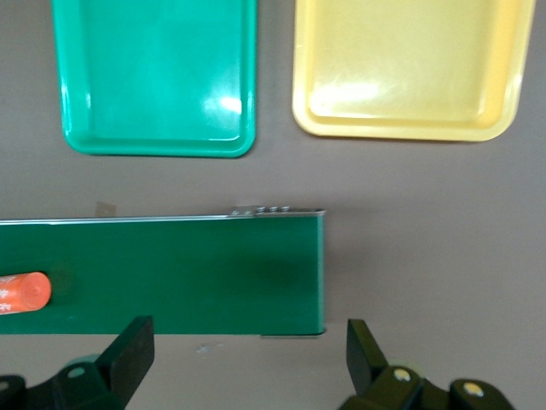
to line up with the green tray located at (158, 73), should the gripper go left or right?
Answer:
left
From the camera's view, does the gripper sit left or right of the yellow tray located at (387, 68)?
Answer:
left
Which direction, right or left, would a robot push the green tray located at (158, 73) to get it to the orange cylinder?
Answer:
left
Moving forward 400 millimetres, would the gripper's fingertips go farther than the orange cylinder? (yes/no)
Answer:
yes
Answer down or up: on screen, which way is the orange cylinder from the yellow tray located at (387, 68)?
Answer:
down
